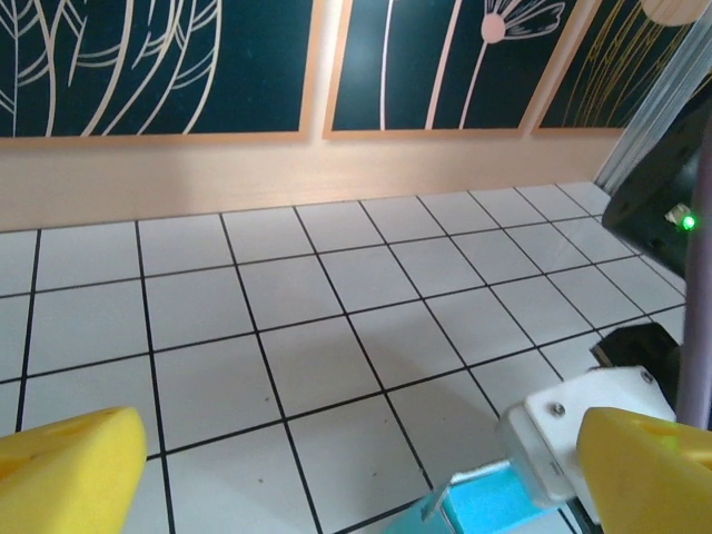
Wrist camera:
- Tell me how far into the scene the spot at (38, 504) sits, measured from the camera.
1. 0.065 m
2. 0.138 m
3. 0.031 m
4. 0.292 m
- 1. 0.065 m
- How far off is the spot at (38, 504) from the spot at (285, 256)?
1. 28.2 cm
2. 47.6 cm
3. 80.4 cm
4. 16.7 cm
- 2. 47.6 cm
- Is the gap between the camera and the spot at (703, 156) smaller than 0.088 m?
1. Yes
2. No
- 2. No
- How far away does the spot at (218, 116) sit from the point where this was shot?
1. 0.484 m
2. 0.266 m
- 1. 0.484 m
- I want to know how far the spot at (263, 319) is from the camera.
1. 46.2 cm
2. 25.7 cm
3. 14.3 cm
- 1. 46.2 cm
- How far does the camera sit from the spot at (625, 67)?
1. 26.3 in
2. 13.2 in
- 1. 26.3 in
